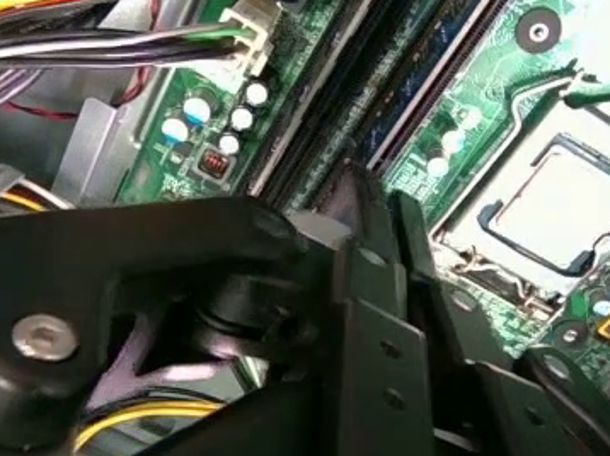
> Work out how far the spot at (569, 317) is from the camera's viewpoint. (Unit: centimetres)
22.5 centimeters
> How far away from the viewer does the spot at (263, 11) sit in centimetres?
17.0 centimeters
> Quick one: the spot at (276, 237) nearer the lens than the spot at (588, 264)? Reply YES or NO.
YES
